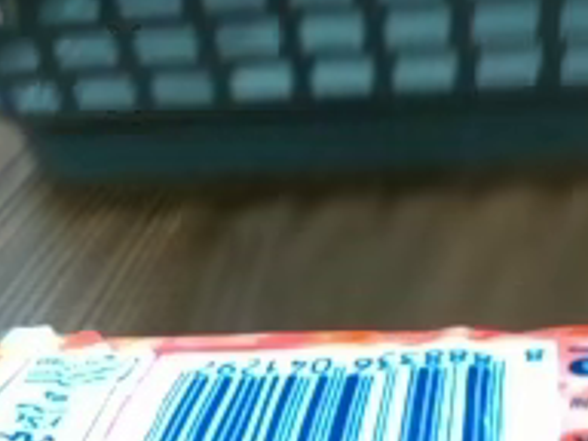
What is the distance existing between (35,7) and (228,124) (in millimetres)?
93

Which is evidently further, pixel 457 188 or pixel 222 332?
pixel 457 188

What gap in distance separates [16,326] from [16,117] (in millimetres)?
106

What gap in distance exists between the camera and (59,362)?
0.278 ft

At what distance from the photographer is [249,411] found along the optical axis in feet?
0.247

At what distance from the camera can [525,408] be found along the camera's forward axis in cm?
7.0

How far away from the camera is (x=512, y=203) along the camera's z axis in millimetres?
434

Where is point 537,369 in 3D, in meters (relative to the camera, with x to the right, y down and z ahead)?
(0.019, 0.011, 0.074)

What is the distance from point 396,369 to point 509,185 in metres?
0.381

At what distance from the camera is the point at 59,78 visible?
0.466 metres

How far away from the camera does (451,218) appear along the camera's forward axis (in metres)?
0.435

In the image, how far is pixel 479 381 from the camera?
0.073 metres

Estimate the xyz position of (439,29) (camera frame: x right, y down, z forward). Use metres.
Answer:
(0.061, -0.079, 0.413)

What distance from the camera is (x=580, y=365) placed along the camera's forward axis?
0.240ft

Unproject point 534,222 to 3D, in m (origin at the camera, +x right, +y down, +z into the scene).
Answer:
(0.105, 0.001, 0.421)

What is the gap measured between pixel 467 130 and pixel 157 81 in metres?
0.138

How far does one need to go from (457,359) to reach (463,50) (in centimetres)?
35.6

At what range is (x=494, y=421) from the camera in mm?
69

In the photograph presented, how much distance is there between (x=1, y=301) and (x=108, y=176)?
0.089 metres
